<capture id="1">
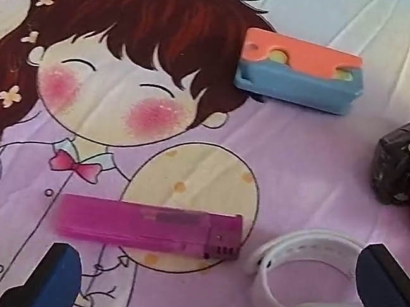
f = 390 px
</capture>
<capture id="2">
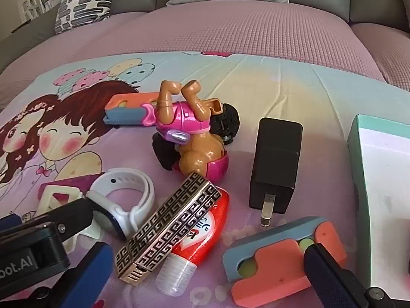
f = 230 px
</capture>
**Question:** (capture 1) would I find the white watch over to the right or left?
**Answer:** right

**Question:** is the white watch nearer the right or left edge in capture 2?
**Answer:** left

